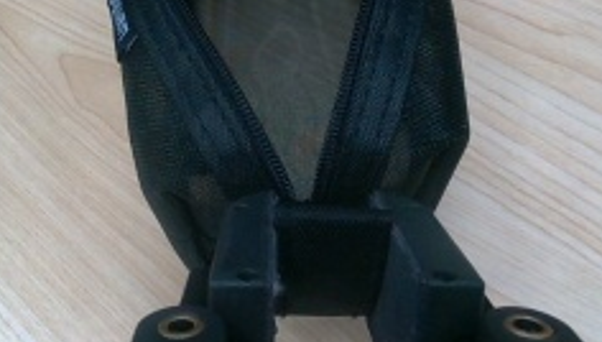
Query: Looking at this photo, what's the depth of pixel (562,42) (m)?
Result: 0.217
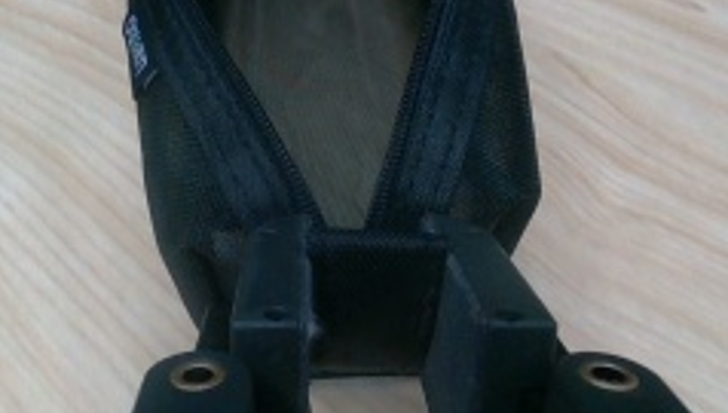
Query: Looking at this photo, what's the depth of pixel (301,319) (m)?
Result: 0.074
